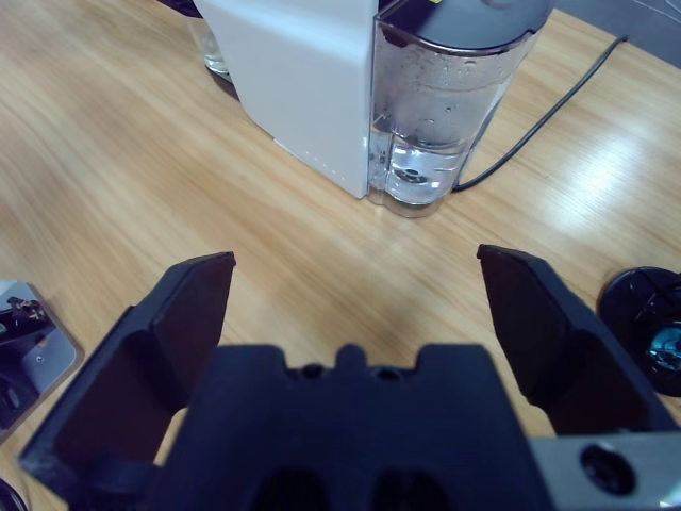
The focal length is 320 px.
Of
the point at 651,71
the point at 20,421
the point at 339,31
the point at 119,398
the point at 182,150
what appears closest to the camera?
the point at 119,398

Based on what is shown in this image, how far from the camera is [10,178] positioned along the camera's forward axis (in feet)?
1.13

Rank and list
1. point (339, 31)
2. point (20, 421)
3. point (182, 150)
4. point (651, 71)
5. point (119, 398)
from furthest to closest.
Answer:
point (651, 71)
point (182, 150)
point (20, 421)
point (339, 31)
point (119, 398)

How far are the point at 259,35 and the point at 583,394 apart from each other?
29.0 centimetres

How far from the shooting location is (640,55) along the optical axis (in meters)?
0.39

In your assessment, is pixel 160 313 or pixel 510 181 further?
pixel 510 181

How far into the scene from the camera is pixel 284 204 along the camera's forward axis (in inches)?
12.63

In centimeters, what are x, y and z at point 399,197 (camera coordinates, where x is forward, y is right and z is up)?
(28.9, 4.6, 6.7)

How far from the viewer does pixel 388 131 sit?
8.91 inches

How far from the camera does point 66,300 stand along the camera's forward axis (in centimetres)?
28.7

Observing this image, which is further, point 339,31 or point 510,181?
point 510,181

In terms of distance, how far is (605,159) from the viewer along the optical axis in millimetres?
333

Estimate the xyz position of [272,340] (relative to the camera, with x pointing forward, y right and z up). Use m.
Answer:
(0.270, -0.065, -0.059)

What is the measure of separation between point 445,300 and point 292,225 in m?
0.16

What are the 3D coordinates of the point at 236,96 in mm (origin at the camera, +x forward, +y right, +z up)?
(378, -135, 209)

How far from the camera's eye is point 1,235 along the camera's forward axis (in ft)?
1.03

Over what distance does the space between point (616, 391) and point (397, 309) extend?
21.6 centimetres

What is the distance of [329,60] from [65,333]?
1.032 ft

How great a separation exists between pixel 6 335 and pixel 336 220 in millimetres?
291

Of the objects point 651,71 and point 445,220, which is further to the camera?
point 651,71

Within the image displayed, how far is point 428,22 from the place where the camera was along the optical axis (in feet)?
0.53

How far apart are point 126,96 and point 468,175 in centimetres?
42.0

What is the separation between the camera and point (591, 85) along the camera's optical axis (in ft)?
1.23
